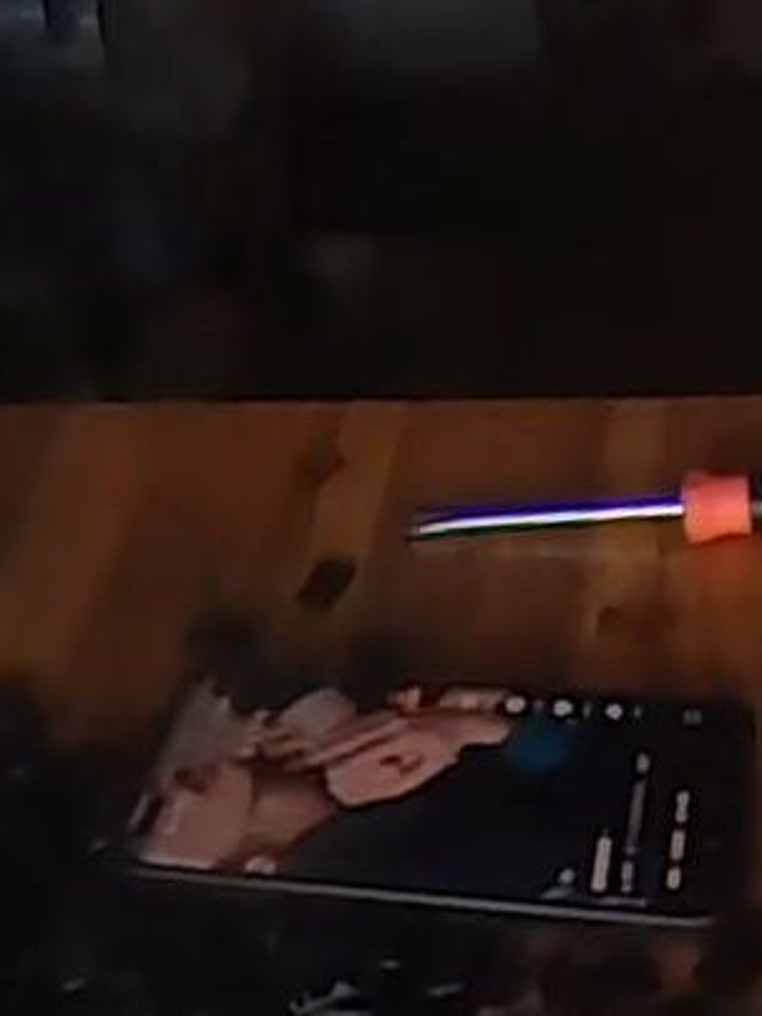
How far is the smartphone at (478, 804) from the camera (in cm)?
46.7
